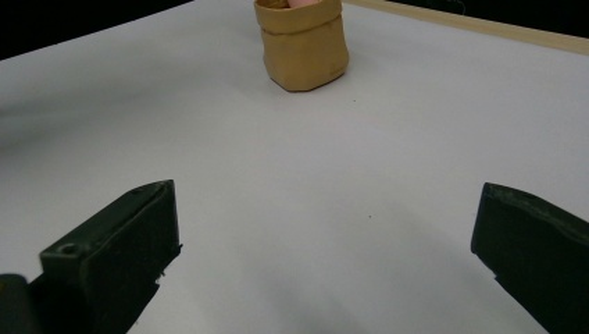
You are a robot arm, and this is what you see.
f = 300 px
### What's the camera's distance to the pouch near (306,48)?
About 0.262m.

### Tell me the distance between the pouch near (306,48) and the spot at pixel (381,292).
My estimate is 0.202m.

### How far is the spot at pixel (181,18) from me, looking through this camera?
Around 0.496m.

### Check: the spot at pixel (282,152) nearer than 0.13m to camera? Answer yes or no.
no

### Looking at this photo, is the spot at pixel (300,262) or the spot at pixel (146,82) farther from where the picture was taken?
The spot at pixel (146,82) is further away.

### Estimate the true distance between the spot at pixel (232,255) and the spot at pixel (300,262).
They're about 0.041m apart.

### In this picture, how far from the camera is the spot at pixel (232,255)?
The camera is 0.177m from the spot at pixel (232,255).

### Work out how far the spot at pixel (381,292) is from the camera's viewpoint.
0.152m or so.

